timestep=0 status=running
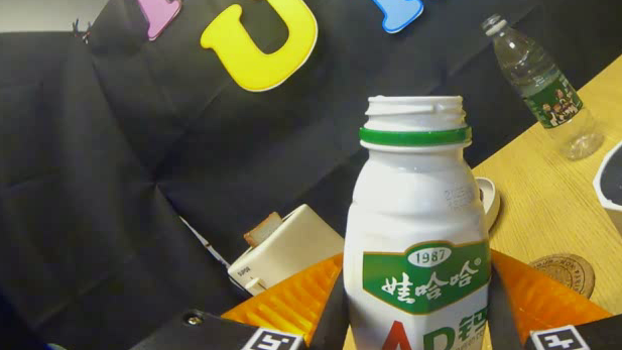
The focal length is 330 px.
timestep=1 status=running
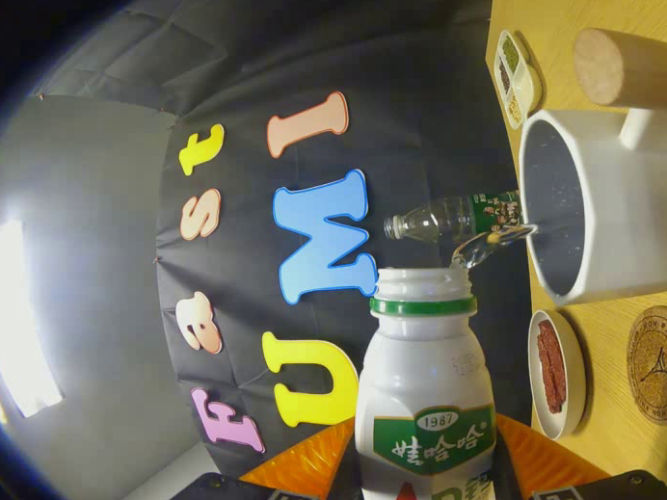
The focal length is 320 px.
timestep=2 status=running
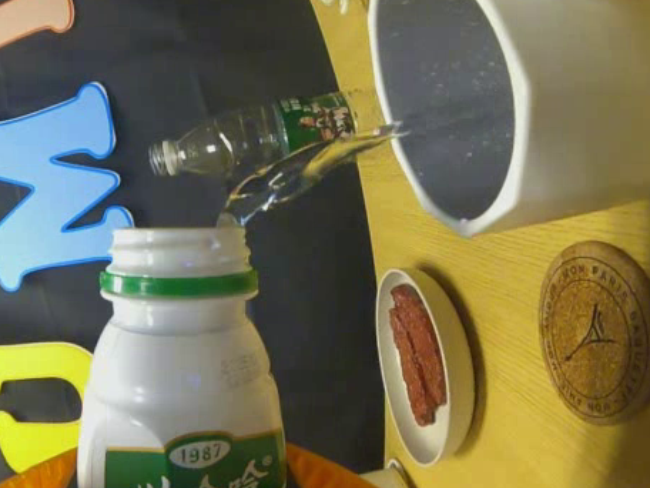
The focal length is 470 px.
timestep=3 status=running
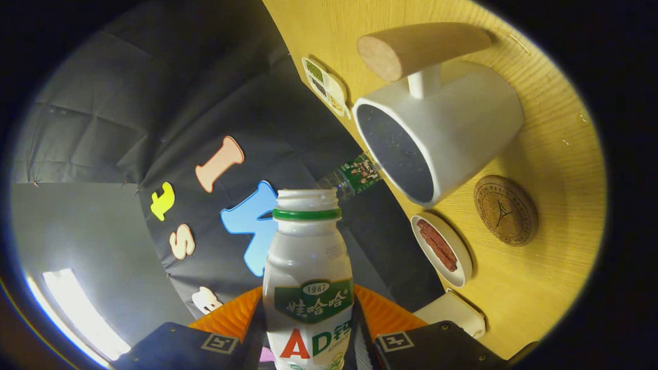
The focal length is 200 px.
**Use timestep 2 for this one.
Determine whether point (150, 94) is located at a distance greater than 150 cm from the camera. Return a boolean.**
False

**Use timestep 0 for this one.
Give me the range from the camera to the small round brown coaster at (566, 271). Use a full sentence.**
Seen from the camera, the small round brown coaster at (566, 271) lies at a depth of 17.1 cm.

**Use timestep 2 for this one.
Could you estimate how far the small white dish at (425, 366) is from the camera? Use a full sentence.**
The small white dish at (425, 366) lies at roughly 35.7 cm from the camera.

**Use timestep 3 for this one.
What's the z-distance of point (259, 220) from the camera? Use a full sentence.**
From where the picture was taken, point (259, 220) is about 77.9 cm away.

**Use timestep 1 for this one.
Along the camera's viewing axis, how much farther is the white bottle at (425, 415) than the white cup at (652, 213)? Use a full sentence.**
Depth-wise, the white bottle at (425, 415) exceeds the white cup at (652, 213) by 3.6 cm.

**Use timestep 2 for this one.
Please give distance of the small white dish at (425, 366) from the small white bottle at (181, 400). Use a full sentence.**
The small white dish at (425, 366) and the small white bottle at (181, 400) are 29.5 cm apart.

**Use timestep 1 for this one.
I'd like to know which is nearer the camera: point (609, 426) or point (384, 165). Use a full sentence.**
Of point (609, 426) and point (384, 165), nearest the camera position is point (609, 426).

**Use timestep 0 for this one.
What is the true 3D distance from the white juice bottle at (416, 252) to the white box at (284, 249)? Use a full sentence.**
The white juice bottle at (416, 252) and the white box at (284, 249) are 38.3 cm apart.

